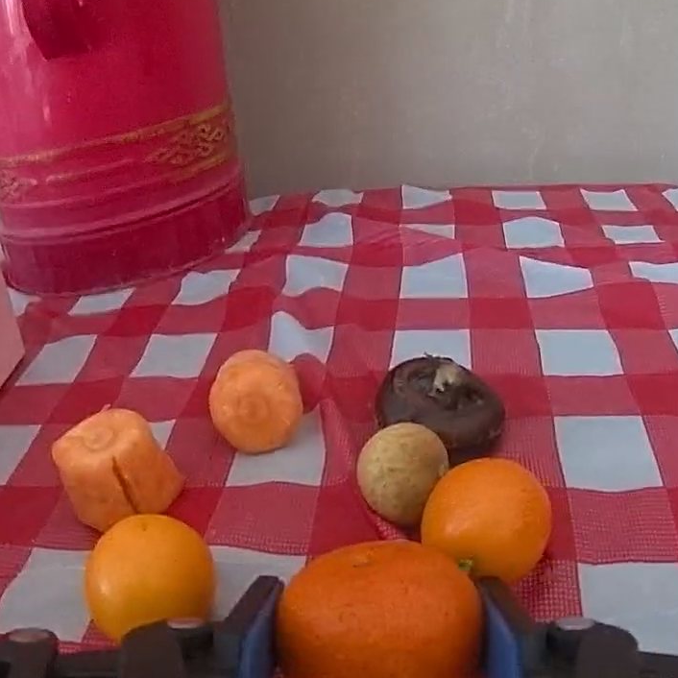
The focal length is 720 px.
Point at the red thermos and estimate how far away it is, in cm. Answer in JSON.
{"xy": [90, 30], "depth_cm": 27.2}
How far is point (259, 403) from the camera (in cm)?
21.9
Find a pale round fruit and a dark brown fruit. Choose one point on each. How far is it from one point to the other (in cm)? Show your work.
Pale round fruit: pixel (402, 472), depth: about 18.6 cm
Dark brown fruit: pixel (442, 404), depth: about 20.8 cm
Offset in the image plane: about 2.2 cm
Depth offset = 20.8 - 18.6 = 2.2 cm
Distance = sqrt(offset in the image plane^2 + depth offset^2) = sqrt(2.2^2 + 2.2^2) = 3.1 cm
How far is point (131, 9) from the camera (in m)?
0.28
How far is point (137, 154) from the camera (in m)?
0.32
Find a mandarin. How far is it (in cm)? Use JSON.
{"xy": [379, 636], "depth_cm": 11.3}
